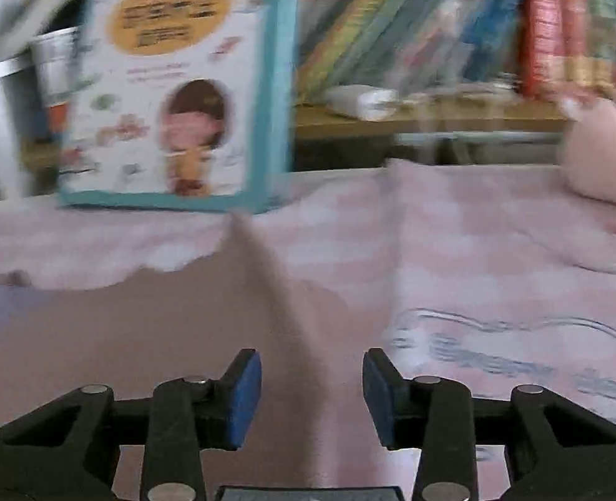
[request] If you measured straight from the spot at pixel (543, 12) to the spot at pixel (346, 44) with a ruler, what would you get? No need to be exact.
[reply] ~20 centimeters
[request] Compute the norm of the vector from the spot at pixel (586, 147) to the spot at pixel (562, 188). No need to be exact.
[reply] ~4 centimeters
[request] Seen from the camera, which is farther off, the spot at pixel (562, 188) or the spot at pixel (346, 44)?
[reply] The spot at pixel (346, 44)
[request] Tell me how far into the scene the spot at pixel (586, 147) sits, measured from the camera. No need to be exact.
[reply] ~24 centimeters
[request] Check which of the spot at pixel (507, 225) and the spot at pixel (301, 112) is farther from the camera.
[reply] The spot at pixel (301, 112)
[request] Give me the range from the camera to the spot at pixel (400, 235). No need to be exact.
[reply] ~25 centimeters
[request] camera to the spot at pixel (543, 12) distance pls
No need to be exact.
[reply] ~36 centimeters
